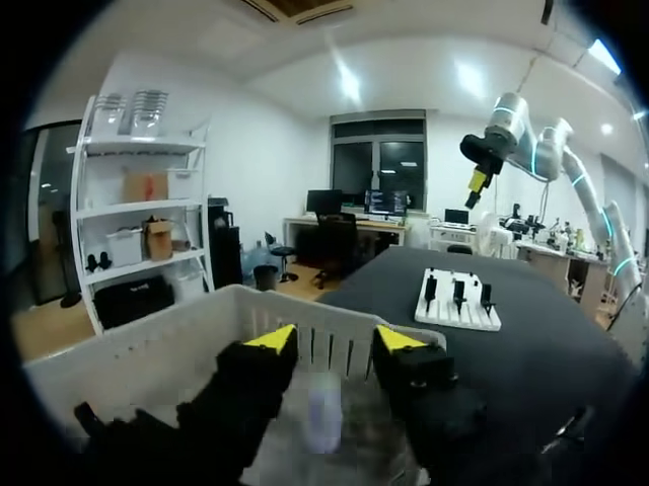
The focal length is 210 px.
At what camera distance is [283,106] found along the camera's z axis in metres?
2.619

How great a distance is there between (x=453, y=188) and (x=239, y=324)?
10.176ft

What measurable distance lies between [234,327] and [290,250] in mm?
2235

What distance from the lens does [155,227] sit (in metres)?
1.049

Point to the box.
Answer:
[142,350]

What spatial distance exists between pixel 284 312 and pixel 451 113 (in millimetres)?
3481

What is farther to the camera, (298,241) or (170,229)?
(298,241)

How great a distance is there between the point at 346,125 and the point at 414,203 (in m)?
1.820

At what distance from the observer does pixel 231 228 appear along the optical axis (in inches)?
75.60

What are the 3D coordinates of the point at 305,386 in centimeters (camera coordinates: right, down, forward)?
(-2.9, 14.4, 18.6)

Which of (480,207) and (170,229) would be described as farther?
(480,207)

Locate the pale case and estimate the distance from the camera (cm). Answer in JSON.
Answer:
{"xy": [321, 410], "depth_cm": 15.6}

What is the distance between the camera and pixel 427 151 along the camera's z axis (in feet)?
8.798

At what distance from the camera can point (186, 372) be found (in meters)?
0.159

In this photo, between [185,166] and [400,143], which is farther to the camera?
[400,143]

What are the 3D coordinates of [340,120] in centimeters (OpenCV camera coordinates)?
(10.7, -220.7, 324.7)

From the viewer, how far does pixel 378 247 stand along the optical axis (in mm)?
2524

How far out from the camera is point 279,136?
2.669 metres

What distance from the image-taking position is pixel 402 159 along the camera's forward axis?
299.9 centimetres
